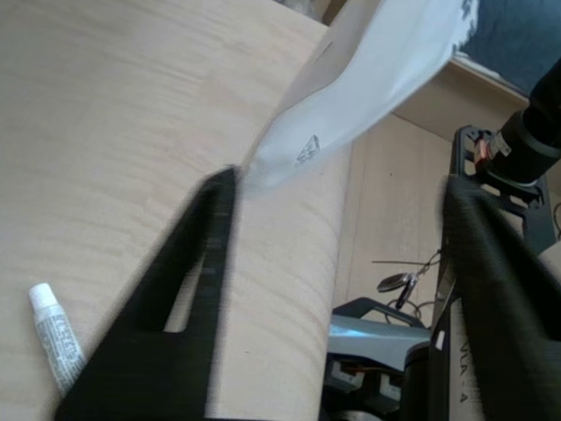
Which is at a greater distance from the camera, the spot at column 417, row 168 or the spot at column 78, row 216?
spot at column 417, row 168
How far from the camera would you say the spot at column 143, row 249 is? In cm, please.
27.0
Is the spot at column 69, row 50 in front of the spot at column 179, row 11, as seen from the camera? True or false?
True.
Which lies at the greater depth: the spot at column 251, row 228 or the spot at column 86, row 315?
spot at column 251, row 228
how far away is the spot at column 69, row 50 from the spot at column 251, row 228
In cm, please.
17.3
